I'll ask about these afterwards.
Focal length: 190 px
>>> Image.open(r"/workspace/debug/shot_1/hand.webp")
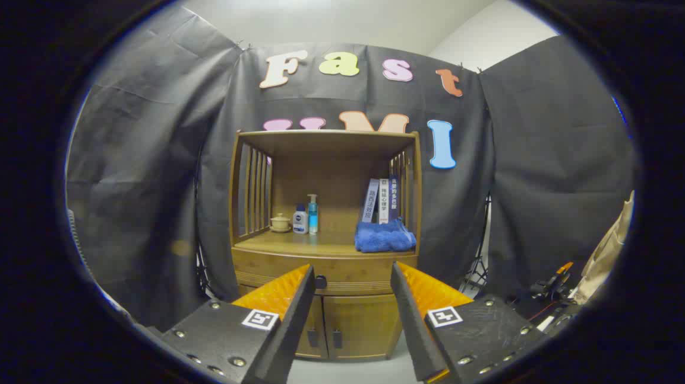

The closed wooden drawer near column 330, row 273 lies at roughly 48.8 cm from the camera.
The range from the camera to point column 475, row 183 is 92.5 cm.
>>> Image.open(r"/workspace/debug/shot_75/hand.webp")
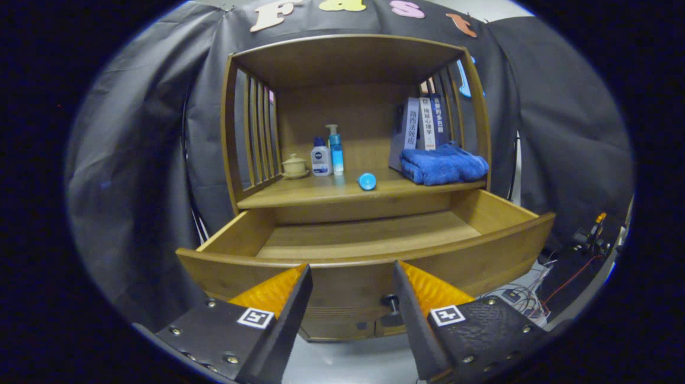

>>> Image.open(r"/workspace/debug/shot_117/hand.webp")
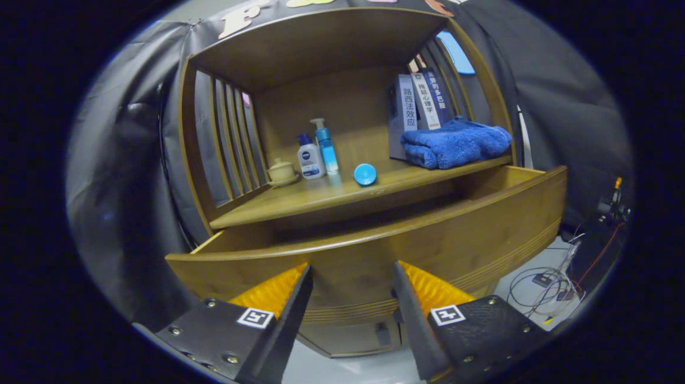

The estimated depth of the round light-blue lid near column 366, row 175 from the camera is 27.0 cm.
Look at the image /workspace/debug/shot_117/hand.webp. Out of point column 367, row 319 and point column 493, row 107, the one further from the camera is point column 493, row 107.
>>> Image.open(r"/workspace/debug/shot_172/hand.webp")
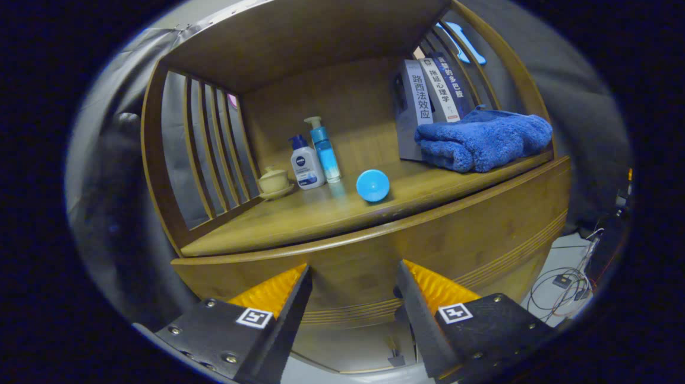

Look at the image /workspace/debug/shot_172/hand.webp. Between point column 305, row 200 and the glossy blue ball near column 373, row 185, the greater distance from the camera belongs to point column 305, row 200.
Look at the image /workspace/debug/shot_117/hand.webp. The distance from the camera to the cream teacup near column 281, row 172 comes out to 51.2 cm.
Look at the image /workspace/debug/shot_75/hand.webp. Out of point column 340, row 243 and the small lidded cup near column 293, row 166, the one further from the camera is the small lidded cup near column 293, row 166.
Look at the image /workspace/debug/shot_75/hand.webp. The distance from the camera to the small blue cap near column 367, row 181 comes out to 36.7 cm.
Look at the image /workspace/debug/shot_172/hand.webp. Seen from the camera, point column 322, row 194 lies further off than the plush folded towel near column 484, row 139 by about 15.9 cm.
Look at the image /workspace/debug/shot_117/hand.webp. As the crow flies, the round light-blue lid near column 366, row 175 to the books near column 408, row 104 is 28.2 cm.
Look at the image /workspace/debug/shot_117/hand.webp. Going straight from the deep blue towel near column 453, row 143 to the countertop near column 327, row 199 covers 20.9 cm.
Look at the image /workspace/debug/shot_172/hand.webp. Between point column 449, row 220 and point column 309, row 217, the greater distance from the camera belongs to point column 309, row 217.
